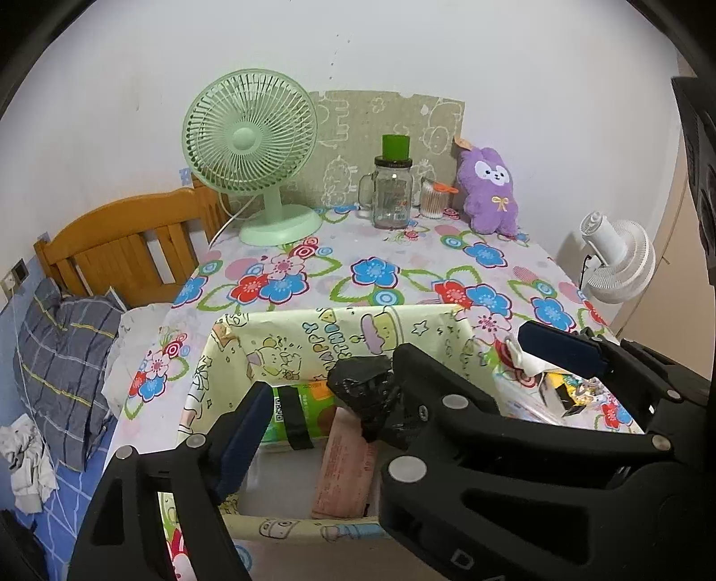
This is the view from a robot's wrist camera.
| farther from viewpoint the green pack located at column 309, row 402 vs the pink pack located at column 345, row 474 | green pack |
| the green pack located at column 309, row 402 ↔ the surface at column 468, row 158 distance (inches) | 23.3 |
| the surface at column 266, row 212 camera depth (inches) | 19.9 |
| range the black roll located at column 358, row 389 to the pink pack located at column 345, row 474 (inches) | 2.7 |
